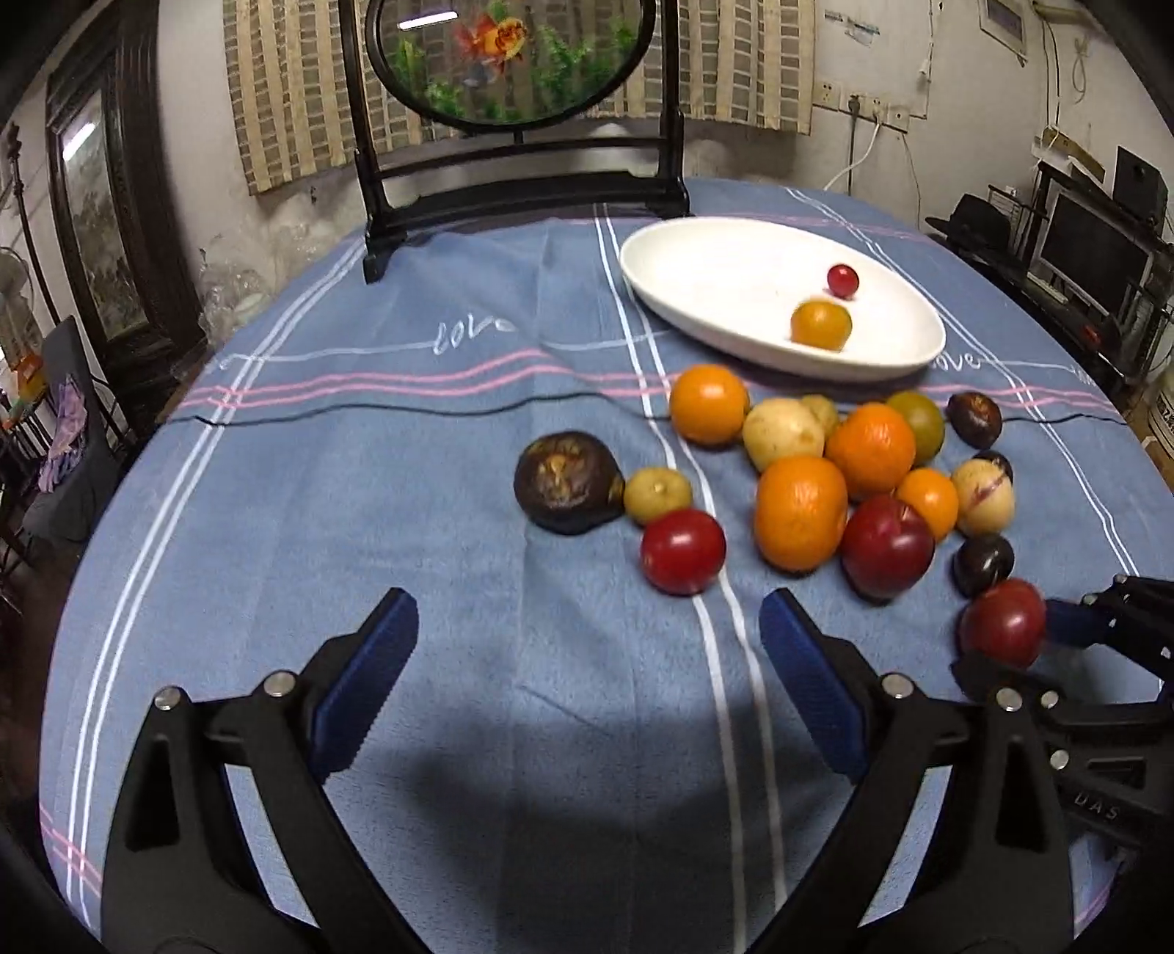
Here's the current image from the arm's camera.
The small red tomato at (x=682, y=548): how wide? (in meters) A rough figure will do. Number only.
0.03
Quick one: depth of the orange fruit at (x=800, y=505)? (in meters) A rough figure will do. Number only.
0.15
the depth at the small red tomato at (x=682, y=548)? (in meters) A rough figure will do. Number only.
0.15
